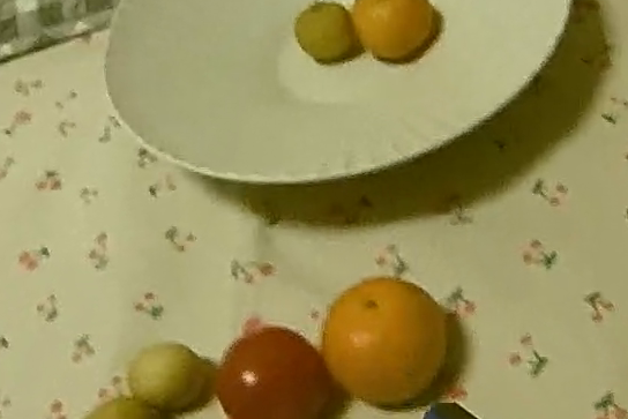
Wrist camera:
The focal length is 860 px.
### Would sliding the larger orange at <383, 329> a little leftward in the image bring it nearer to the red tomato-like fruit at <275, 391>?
Yes.

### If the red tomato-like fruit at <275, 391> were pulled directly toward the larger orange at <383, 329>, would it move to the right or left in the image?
Right.

